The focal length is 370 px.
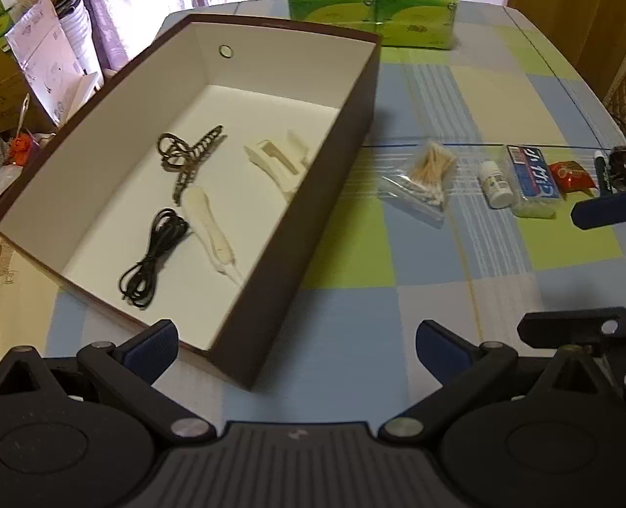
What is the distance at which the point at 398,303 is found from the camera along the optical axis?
12.24 inches

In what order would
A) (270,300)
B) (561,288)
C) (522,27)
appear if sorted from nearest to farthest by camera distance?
1. (270,300)
2. (561,288)
3. (522,27)

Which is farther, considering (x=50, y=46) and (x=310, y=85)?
(x=50, y=46)

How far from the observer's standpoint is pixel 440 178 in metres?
0.355

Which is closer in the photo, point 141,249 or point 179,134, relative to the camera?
point 141,249

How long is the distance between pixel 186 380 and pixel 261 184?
0.679 feet

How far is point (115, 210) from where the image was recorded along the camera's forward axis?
0.361 m

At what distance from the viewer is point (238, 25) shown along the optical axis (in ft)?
1.193

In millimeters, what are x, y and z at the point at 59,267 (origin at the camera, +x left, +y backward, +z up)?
(258, -309, -17)

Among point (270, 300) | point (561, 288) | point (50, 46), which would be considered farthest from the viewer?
point (50, 46)

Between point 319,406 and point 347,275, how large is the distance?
117 mm

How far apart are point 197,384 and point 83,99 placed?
123.0 cm

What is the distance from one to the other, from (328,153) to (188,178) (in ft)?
0.609

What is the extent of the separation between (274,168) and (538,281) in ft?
0.936

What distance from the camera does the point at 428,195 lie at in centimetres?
34.6

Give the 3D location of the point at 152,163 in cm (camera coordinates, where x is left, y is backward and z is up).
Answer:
(18.9, -39.3, 10.6)

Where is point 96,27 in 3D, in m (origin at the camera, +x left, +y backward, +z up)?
(0.972, -1.200, 1.016)

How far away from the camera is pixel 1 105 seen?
744 millimetres

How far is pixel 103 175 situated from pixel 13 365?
1.104 ft

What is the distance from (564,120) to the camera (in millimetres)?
425

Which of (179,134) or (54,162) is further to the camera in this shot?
(179,134)

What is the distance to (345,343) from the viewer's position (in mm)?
294

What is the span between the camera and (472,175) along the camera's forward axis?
376mm
